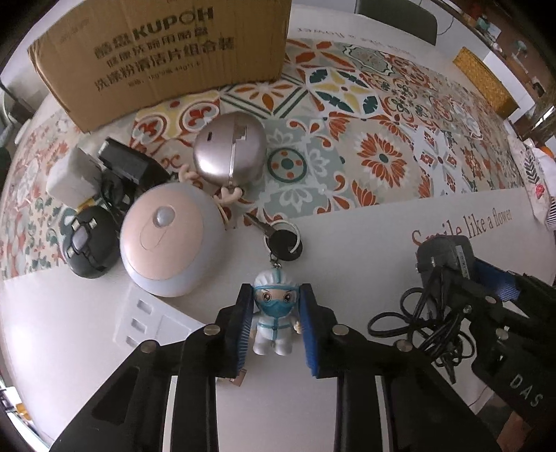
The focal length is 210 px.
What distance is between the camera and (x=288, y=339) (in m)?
0.112

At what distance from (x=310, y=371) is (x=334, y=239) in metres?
0.093

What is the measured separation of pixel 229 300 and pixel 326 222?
0.277 ft

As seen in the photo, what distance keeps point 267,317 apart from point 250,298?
1.5cm

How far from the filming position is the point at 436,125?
0.194 metres

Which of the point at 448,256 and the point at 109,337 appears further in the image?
the point at 109,337

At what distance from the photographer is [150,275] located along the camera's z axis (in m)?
0.101

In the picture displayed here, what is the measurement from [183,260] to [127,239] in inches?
1.59

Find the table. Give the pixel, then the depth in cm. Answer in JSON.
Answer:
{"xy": [348, 264], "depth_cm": 14.1}

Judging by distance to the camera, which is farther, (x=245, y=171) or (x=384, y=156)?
(x=384, y=156)

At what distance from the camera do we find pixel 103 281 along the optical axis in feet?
0.404

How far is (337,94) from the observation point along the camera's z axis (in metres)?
0.184

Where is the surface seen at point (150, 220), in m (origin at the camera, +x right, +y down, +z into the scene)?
(-0.069, -0.009, 0.104)

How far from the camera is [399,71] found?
222mm

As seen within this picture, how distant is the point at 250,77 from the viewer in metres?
0.167

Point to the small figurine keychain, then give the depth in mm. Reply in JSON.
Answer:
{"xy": [275, 318], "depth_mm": 110}

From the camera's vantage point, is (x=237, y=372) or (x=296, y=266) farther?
(x=296, y=266)

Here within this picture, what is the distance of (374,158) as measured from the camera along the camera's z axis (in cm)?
16.5

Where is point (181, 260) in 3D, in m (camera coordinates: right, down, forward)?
(-0.049, 0.013, 0.104)
